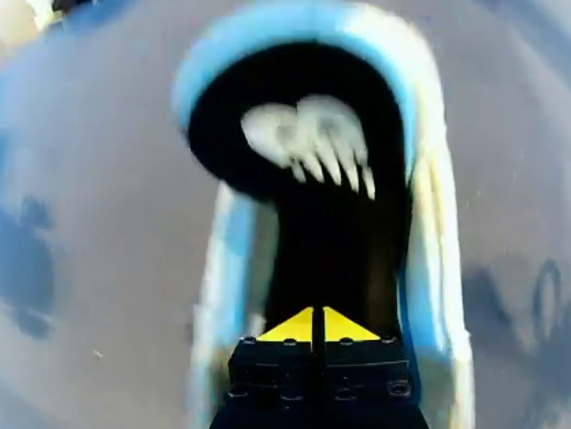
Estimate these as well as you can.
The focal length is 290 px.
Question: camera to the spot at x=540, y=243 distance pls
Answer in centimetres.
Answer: 14.7 centimeters

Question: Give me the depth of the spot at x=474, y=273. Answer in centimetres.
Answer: 15.3 centimeters

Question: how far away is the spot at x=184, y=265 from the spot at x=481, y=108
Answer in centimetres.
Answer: 23.7 centimeters

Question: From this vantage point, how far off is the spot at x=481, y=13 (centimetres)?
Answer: 18.2 centimeters

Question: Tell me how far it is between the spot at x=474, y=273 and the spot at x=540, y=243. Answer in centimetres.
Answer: 6.4 centimeters

